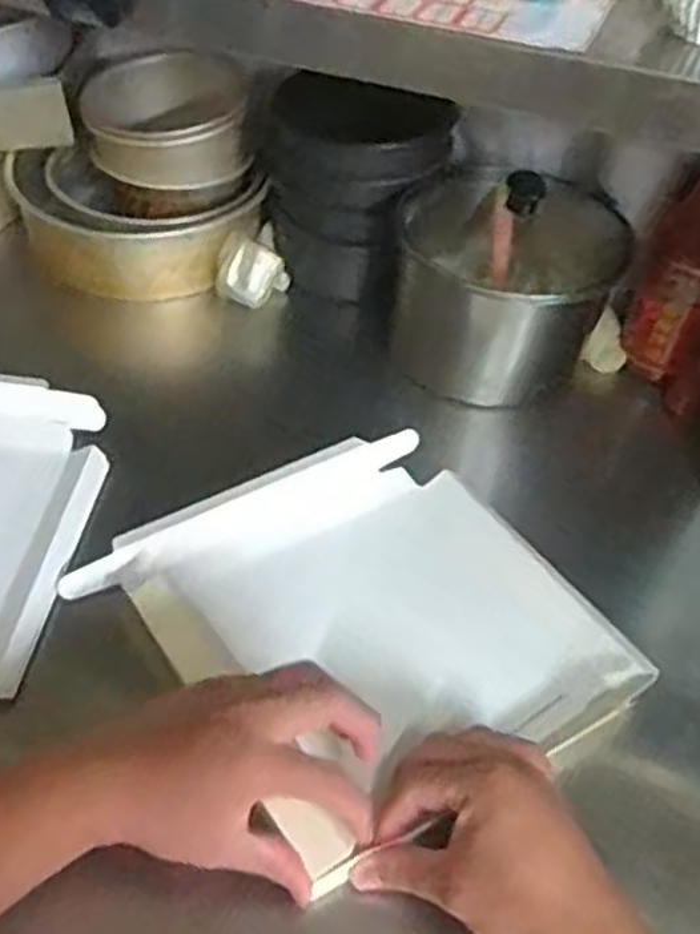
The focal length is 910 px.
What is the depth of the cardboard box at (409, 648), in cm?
61.6
